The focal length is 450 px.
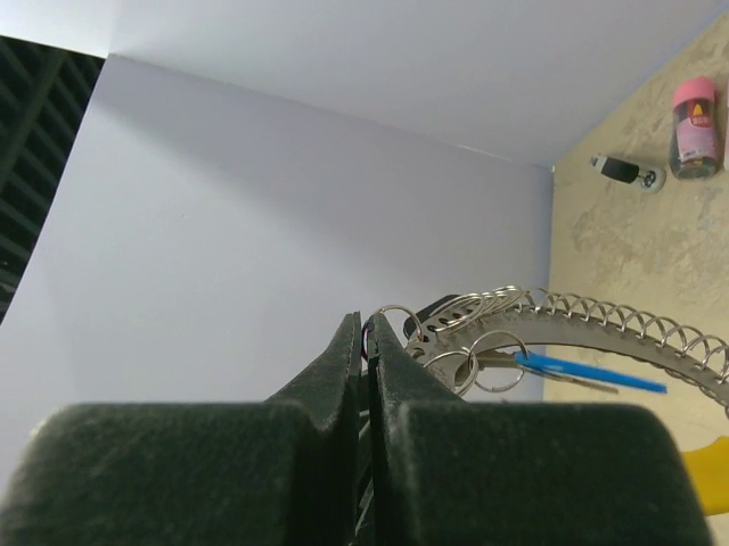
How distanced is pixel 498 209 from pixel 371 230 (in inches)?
10.81

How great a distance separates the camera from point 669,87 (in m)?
0.639

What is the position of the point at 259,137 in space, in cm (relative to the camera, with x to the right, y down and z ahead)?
(-21.8, -27.5, 86.0)

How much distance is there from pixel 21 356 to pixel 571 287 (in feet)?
3.000

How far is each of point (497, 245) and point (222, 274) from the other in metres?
0.533

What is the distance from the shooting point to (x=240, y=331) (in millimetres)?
768

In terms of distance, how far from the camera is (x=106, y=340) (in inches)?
28.36

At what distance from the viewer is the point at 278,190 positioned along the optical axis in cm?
84.3

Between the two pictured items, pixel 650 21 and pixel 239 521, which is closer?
pixel 239 521

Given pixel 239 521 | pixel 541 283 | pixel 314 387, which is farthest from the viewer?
pixel 541 283

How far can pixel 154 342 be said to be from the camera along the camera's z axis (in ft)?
2.411

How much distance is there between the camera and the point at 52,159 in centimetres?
237.6

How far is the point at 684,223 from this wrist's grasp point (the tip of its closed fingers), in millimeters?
579

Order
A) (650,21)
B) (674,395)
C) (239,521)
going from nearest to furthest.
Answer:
1. (239,521)
2. (674,395)
3. (650,21)

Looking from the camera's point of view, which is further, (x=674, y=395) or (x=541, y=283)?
(x=541, y=283)

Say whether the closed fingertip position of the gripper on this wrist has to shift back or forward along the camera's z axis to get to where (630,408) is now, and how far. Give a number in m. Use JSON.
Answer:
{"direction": "back", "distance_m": 0.115}

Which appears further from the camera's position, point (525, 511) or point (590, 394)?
point (590, 394)

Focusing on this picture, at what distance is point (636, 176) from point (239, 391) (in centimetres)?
68.7

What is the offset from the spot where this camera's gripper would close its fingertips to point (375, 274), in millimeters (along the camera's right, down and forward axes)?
(7, -24, 691)

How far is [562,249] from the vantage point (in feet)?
2.762

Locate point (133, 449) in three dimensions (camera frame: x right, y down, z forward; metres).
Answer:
(-0.017, 0.012, 0.032)

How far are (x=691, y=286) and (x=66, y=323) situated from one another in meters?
0.899

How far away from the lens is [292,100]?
0.894m

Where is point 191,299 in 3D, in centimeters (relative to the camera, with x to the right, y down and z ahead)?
(-30.8, 3.5, 76.4)

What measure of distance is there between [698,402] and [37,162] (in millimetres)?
2848

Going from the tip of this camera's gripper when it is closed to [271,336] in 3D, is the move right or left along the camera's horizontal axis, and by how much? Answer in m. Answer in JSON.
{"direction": "left", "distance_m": 0.173}

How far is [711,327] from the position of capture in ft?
1.622
